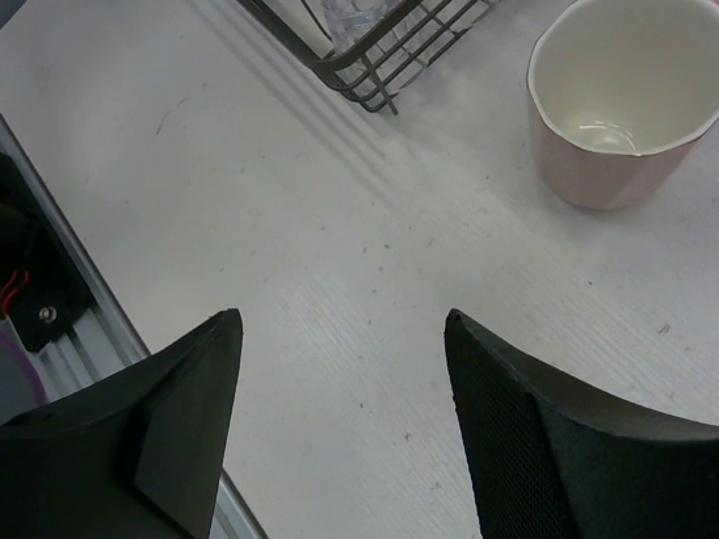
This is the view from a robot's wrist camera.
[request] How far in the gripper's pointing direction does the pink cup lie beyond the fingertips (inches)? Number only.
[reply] 6.0
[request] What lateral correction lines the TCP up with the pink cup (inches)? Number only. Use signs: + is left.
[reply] -5.9
